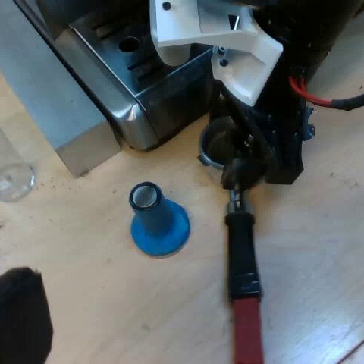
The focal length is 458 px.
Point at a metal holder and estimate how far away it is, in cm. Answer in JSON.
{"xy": [215, 145], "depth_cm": 40.1}
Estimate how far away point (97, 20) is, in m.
0.44
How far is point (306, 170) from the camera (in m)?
0.42
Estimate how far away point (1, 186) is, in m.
0.40
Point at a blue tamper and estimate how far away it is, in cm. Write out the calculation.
Position in the image: (157, 223)
Opposite edges: (132, 220), (187, 217)
Size in pixels = √((187 − 132)² + (220 − 217)²) = 55 px
True size ≈ 4.6 cm
Depth = focal length × true size ÷ size in pixels = 458 × 4.6 ÷ 55 = 38.3 cm
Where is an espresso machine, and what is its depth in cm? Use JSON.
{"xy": [119, 82], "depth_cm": 40.6}
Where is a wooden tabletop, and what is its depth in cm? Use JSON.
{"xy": [347, 190], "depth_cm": 40.7}
